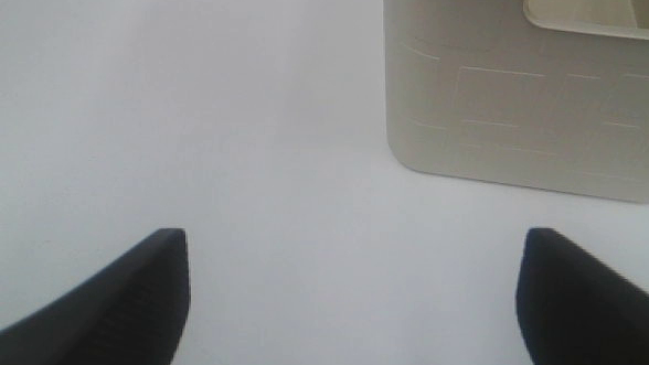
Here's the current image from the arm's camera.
(1) What is the distance between the camera and the beige basket near (530, 77)? Reply in plain English.
Solution: The depth is 312 millimetres.
(2) In this wrist-cam shot, is the beige basket near (530, 77) on the left or the right side of the fingers? Reply in plain English.
Solution: Right, I think.
